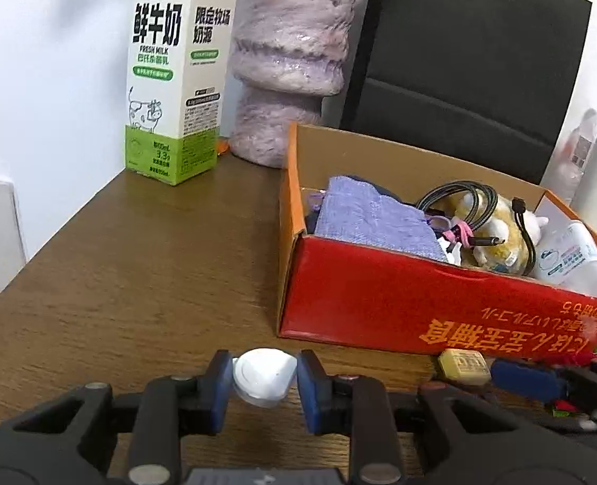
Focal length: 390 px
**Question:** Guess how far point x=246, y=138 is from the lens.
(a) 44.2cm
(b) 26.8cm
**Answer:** (a) 44.2cm

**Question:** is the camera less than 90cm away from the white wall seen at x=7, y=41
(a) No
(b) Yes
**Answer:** (b) Yes

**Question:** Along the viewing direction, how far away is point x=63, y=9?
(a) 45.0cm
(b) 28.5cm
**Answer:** (a) 45.0cm

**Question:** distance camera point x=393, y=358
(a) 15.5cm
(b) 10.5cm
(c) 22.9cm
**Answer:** (c) 22.9cm

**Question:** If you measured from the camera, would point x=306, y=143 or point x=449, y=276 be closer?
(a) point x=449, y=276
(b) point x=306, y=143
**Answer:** (a) point x=449, y=276

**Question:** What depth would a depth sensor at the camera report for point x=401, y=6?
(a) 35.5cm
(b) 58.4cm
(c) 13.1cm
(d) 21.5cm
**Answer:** (a) 35.5cm

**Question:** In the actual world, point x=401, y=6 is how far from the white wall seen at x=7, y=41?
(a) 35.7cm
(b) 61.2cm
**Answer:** (b) 61.2cm

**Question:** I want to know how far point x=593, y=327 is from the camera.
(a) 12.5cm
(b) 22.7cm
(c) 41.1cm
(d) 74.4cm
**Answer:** (b) 22.7cm

